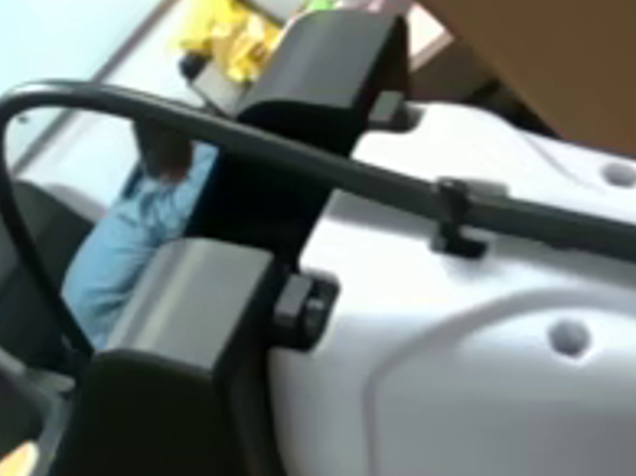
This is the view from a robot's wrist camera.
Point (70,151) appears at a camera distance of 114 in.
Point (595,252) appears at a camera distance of 6 in.
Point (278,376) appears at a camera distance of 7 in.
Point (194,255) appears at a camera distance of 7 in.
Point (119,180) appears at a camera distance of 115 in.
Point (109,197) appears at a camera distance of 117 in.
